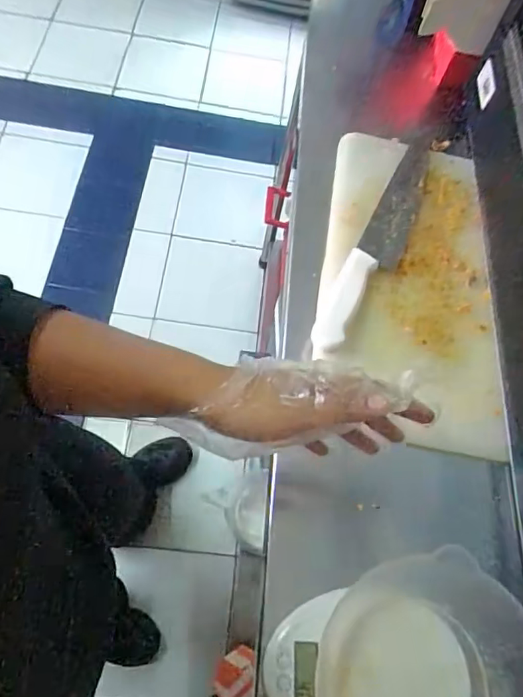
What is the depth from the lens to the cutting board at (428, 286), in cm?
59.1
